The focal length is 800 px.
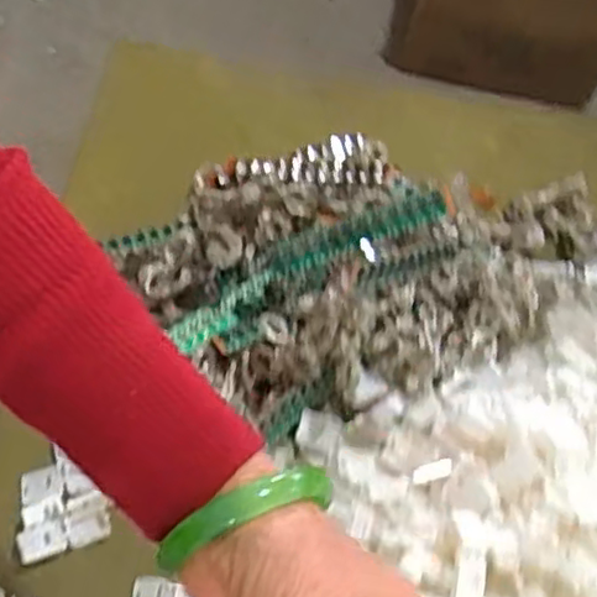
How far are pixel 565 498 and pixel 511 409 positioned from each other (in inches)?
2.42

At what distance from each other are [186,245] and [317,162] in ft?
0.385

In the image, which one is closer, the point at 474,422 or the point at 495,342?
the point at 474,422

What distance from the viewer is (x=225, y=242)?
0.541 meters

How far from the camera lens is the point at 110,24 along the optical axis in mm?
1664

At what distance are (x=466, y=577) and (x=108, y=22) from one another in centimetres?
151.0

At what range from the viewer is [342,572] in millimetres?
289

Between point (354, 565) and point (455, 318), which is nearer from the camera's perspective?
point (354, 565)

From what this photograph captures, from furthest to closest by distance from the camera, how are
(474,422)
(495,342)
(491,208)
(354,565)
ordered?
1. (491,208)
2. (495,342)
3. (474,422)
4. (354,565)

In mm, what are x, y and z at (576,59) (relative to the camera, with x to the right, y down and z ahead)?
(541, -465, 1634)

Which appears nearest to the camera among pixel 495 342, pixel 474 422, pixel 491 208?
pixel 474 422

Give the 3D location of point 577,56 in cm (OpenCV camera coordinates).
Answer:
(54.0, -47.0, 162.6)

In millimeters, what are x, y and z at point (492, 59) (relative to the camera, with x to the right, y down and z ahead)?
(386, -477, 1664)

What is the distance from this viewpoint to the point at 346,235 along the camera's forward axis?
518 mm

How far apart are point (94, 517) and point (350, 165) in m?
0.306

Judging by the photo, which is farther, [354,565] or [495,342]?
[495,342]

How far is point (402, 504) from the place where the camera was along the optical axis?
472mm

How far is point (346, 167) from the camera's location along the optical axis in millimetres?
597

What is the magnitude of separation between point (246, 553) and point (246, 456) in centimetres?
3.6

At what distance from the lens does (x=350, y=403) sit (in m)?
0.518

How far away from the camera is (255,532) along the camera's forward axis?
28.3 cm

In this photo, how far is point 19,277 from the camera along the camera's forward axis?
0.309 m

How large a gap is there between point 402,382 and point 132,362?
25.5 cm
